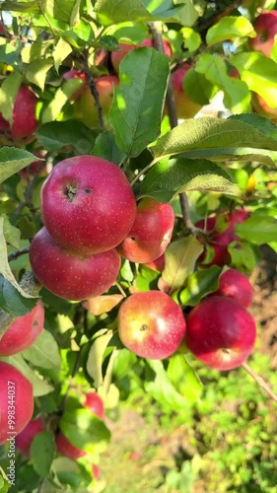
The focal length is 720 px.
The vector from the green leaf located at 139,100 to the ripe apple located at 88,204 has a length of 10.4 cm.
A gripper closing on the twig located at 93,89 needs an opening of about 0.5 cm.
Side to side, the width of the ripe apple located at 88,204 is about 6.9 cm.
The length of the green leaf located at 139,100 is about 8.2 cm.
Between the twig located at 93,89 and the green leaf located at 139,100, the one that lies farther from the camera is the twig.
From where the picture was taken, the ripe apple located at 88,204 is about 48.9 cm away.
